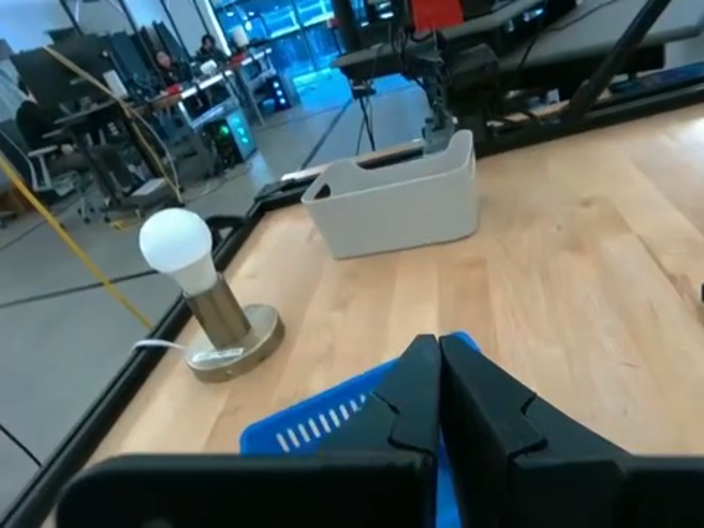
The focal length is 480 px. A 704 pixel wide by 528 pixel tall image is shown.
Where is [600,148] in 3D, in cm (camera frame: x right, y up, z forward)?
(32.9, 15.3, 60.3)

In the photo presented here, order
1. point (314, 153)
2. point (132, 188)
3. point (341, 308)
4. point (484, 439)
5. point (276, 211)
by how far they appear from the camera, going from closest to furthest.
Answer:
point (484, 439)
point (341, 308)
point (276, 211)
point (314, 153)
point (132, 188)

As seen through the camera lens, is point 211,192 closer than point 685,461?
No

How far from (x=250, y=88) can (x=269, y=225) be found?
484.4cm

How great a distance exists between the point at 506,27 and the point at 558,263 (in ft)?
2.409

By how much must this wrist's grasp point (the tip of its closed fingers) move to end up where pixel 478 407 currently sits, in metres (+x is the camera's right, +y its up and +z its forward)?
(0.000, -0.002, -0.038)

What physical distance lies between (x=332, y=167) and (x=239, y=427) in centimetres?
36.5

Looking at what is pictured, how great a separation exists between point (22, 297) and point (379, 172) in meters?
3.757

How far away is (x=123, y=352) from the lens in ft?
7.673

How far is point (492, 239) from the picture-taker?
50.0 cm

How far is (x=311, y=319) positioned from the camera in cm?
48.9

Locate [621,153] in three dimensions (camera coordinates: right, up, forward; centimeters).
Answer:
(34.1, 14.1, 57.5)

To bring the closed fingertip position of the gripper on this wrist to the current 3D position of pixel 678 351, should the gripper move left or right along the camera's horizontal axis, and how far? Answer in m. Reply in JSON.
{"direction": "right", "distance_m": 0.200}

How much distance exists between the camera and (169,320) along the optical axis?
560 millimetres

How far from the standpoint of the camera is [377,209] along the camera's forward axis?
20.46 inches

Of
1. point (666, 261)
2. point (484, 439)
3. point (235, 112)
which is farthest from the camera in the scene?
point (235, 112)

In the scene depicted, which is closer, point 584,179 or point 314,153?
point 584,179

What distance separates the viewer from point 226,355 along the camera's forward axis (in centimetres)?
45.2

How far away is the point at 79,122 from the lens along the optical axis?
12.713ft

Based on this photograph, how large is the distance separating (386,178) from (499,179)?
152 millimetres

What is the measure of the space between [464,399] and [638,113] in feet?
2.394

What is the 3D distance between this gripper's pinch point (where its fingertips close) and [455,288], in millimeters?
350

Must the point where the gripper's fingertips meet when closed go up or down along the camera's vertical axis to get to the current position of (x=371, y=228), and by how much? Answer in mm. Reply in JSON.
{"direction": "up", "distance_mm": 61}

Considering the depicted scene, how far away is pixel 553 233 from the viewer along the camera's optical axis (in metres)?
0.470

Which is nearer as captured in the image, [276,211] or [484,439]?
[484,439]

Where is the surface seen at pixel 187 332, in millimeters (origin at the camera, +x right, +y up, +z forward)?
(-186, -77, 554)

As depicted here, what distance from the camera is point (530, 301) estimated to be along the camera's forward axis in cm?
39.5
